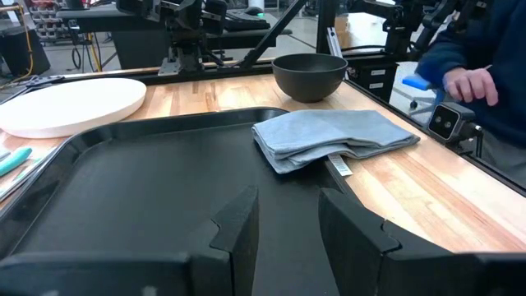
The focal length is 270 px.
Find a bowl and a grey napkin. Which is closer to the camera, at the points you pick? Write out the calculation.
Bowl: at (309, 73), depth ≈ 47.2 cm
Grey napkin: at (306, 135), depth ≈ 36.0 cm
Compare the depths: 36.0 < 47.2
Answer: grey napkin
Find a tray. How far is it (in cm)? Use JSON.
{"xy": [137, 180], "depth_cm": 33.5}
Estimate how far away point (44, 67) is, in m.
3.234
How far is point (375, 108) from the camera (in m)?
0.502
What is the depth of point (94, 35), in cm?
99.7
